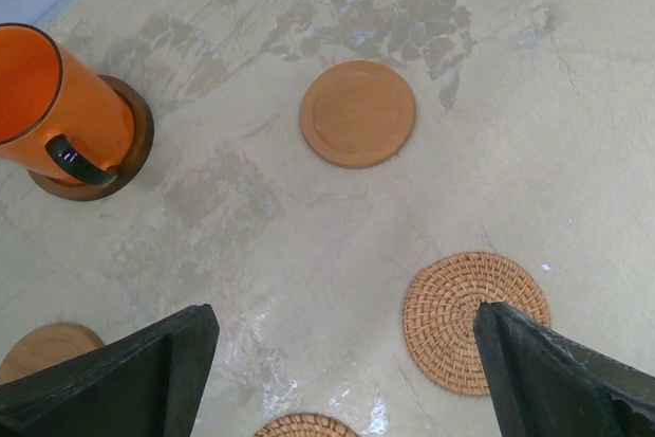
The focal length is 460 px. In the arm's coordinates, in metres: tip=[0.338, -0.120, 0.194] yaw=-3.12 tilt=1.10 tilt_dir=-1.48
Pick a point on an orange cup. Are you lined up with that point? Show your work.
Orange cup: pixel (1, 109)
Where the gripper would land if lowered straight down: (394, 341)
Gap right in the picture ≈ -0.277 m
Gap up in the picture ≈ 0.160 m
Picture right, in the arm's axes = (cos(yaw), sin(yaw)) = (cos(-3.12), sin(-3.12)) = (-1.000, -0.022)
Picture up, in the arm's axes = (-sin(yaw), cos(yaw)) = (0.022, -1.000)
Move = gap right × picture right + gap up × picture up = -0.277 × (-1.000, -0.022) + 0.160 × (0.022, -1.000) = (0.281, -0.154) m
Goal = tip + move = (0.338, -0.120) + (0.281, -0.154) = (0.619, -0.274) m
Distance to move = √(0.281² + (-0.154)²) = 0.320 m
Lined up (within 0.02 m)? 0.320 ≥ 0.02, so no
